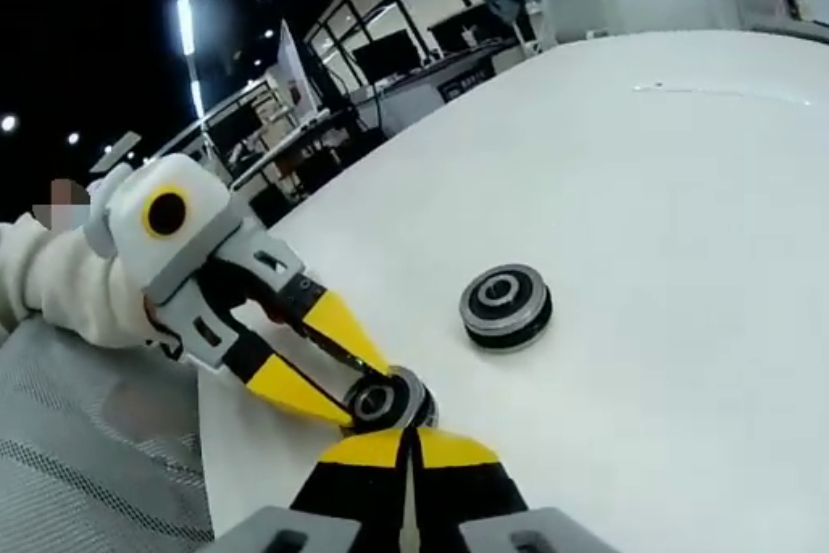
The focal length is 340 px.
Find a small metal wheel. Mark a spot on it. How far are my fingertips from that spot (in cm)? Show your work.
Where the fingertips would meet: at (408, 424), depth ≈ 12.5 cm
Small metal wheel: at (505, 307), depth ≈ 14.4 cm
Forward = object depth - fingertip depth = 14.4 - 12.5 = 1.9 cm
Right of the fingertips ≈ 4.3 cm
Down from the fingertips ≈ -4.5 cm
Total distance = √(forward² + right² + down²) = √(1.9² + 4.3² + (-4.5)²) = 6.5 cm
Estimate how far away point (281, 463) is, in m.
0.156
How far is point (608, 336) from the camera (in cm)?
12.4
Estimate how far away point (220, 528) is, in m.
0.132
